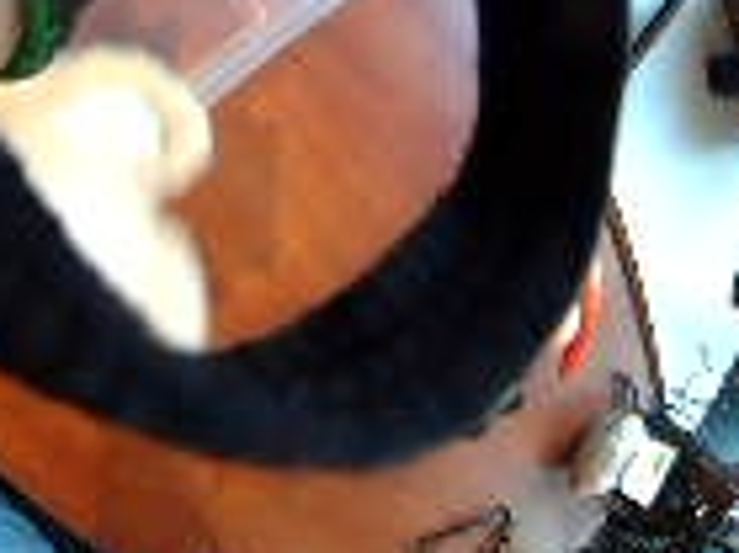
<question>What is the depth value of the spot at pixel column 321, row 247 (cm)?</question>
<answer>30.2 centimetres</answer>
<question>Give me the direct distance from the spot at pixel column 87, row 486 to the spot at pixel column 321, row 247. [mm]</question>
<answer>297 millimetres</answer>
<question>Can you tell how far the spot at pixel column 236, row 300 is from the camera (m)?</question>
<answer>0.288 metres</answer>
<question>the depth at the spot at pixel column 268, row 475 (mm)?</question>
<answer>346 millimetres</answer>
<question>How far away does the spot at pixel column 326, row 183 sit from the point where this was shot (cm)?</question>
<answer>29.0 centimetres</answer>
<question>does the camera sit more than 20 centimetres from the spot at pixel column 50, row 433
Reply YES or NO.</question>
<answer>YES</answer>
